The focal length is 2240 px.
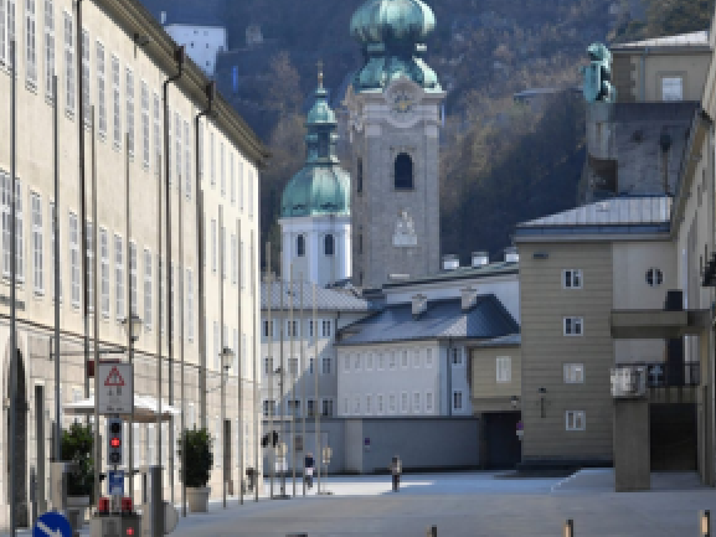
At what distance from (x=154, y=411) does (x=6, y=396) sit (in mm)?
3562

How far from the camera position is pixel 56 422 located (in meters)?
38.0

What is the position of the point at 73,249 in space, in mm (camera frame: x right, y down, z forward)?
(-5961, -392, 47034)

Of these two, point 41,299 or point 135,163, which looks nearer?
point 41,299

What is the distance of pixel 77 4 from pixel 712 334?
25.6m

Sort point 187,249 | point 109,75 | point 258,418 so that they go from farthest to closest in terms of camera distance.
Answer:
1. point 258,418
2. point 187,249
3. point 109,75

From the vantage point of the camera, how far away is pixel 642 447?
199 feet

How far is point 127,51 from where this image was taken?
5404cm

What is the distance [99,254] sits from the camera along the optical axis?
1934 inches

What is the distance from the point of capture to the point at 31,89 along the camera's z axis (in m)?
43.1

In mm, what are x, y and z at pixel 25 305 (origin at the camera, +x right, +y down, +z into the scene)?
(-6242, 698, 42117)

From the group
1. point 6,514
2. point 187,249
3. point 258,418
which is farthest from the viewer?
point 258,418

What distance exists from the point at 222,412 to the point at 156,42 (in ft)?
49.0

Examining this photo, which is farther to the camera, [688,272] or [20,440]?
[688,272]

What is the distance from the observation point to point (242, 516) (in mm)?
46977

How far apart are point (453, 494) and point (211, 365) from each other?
8305 millimetres

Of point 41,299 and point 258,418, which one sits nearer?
point 41,299

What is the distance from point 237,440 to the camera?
232 feet

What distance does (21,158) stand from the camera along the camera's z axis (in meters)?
42.3

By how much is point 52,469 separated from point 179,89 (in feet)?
88.3

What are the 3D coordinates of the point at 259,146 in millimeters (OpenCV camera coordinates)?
(-3447, -4278, 78690)

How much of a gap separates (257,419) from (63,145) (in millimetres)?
32020

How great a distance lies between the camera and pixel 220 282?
229 feet
